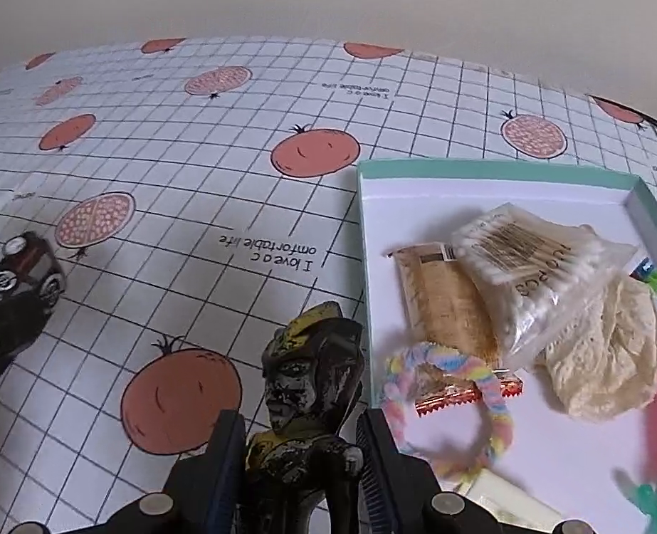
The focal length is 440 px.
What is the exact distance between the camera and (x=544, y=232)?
0.675 feet

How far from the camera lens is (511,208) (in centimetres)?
23.1

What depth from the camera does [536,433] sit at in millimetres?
196

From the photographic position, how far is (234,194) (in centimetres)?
31.6

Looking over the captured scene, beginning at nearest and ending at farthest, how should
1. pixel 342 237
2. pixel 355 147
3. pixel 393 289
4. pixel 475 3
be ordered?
1. pixel 393 289
2. pixel 342 237
3. pixel 355 147
4. pixel 475 3

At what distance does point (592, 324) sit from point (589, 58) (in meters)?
0.382

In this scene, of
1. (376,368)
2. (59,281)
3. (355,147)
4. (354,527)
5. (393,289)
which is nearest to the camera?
(354,527)

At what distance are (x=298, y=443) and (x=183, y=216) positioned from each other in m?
0.241

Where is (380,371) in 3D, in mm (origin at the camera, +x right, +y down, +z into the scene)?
(27, 53, 220)

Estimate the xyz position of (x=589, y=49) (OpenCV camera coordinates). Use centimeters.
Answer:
(30.0, -25.3, 39.0)

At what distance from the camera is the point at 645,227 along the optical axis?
0.272 meters

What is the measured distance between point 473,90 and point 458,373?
0.322 m

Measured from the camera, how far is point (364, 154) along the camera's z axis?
13.29 inches

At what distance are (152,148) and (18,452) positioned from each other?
0.277 meters

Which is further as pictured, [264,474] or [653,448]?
[653,448]

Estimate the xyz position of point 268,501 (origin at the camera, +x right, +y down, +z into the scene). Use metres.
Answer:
(-0.014, 0.056, 0.094)

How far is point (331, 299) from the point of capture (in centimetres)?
25.5

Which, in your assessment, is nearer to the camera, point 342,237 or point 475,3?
point 342,237

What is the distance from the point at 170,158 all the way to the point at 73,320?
0.165 m

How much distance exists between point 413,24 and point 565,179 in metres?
0.278

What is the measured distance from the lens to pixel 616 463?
180 mm

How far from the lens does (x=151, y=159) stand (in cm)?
35.4

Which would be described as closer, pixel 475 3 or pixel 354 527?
pixel 354 527
